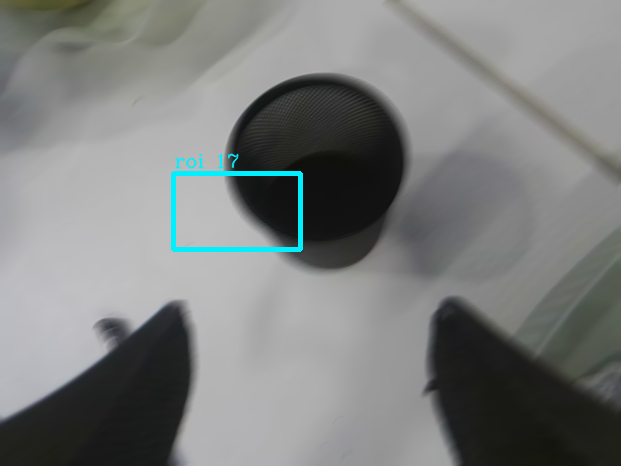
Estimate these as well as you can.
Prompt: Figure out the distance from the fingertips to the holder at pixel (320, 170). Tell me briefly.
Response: Right now, the holder at pixel (320, 170) is 0.21 m from the gripper tips.

